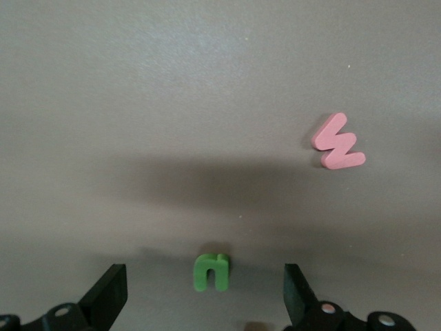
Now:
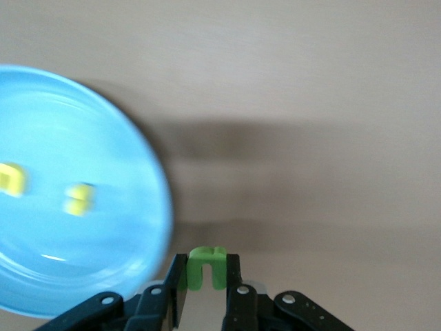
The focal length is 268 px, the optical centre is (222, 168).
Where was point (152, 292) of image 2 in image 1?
on the gripper
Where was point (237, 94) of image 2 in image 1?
out of view
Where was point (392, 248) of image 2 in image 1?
[121, 76]
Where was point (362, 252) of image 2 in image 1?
[79, 77]
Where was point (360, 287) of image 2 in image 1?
[83, 137]
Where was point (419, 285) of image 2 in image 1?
[168, 142]
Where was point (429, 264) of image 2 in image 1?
[178, 108]
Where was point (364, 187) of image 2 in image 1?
out of view
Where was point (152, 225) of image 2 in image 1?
out of view
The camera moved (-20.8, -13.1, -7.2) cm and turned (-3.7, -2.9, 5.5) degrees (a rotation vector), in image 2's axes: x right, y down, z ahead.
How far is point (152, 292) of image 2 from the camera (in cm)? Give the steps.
Match in image 1: it moves with the camera, so can't triangulate
Depth by eye ~ 11.6 cm
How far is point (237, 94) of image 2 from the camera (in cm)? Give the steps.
Match in image 1: out of view, so can't triangulate
Depth by eye ~ 20.0 cm
